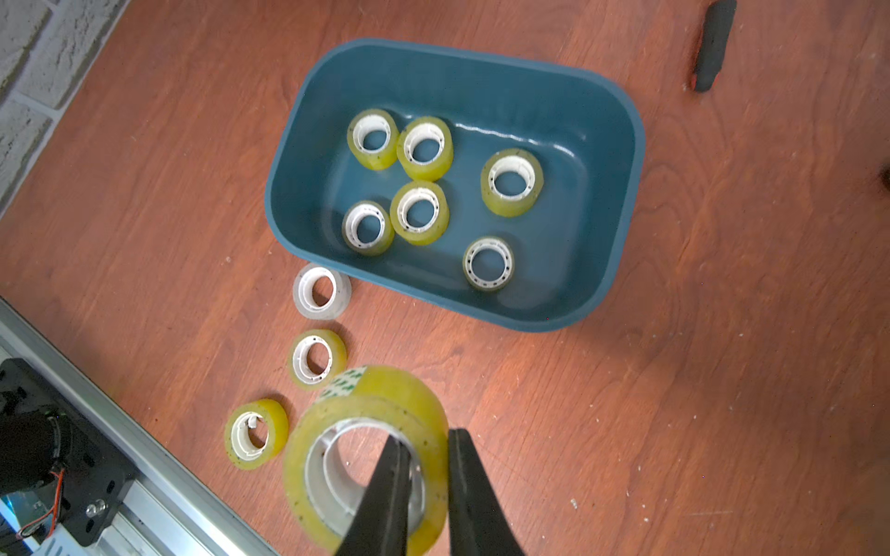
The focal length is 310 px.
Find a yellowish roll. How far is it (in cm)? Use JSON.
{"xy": [248, 456], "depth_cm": 25.7}
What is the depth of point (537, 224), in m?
0.26
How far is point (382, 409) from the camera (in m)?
0.08
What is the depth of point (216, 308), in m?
0.30
